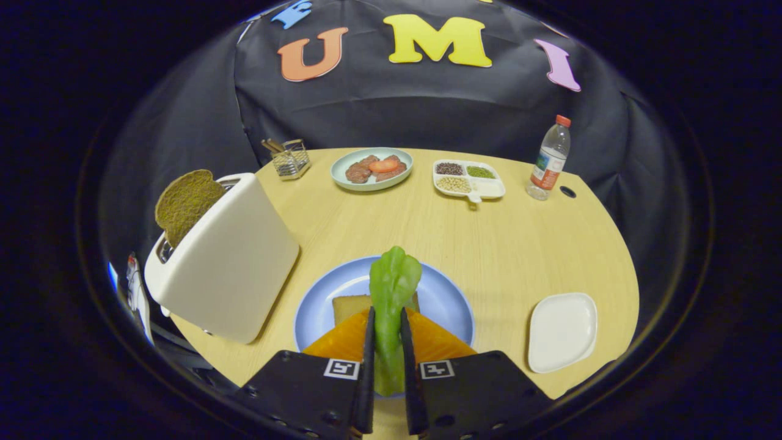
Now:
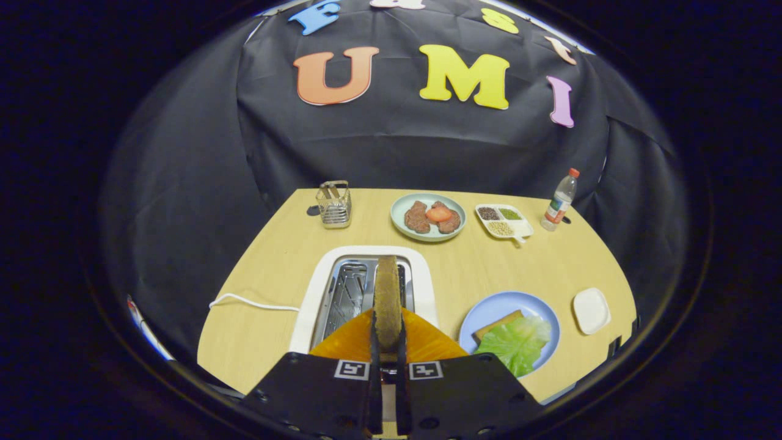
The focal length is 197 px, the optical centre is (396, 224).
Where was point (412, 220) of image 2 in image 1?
[352, 171]
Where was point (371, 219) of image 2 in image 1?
[320, 171]
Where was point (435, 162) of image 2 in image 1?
[412, 122]
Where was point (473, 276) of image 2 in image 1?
[383, 231]
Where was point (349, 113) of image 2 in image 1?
[325, 84]
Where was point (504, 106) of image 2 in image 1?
[487, 64]
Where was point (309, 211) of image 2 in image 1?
[280, 170]
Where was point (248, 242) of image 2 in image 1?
hidden
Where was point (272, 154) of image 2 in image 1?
[265, 126]
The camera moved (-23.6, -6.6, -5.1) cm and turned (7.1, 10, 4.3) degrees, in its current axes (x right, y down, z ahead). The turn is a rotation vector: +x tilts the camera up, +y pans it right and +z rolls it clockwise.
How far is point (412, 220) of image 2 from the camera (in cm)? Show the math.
In image 1: (352, 171)
Lens distortion: too large to triangulate
Estimated depth ≈ 50.3 cm
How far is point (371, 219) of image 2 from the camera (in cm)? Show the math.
In image 1: (320, 171)
Lens distortion: too large to triangulate
Estimated depth ≈ 53.3 cm
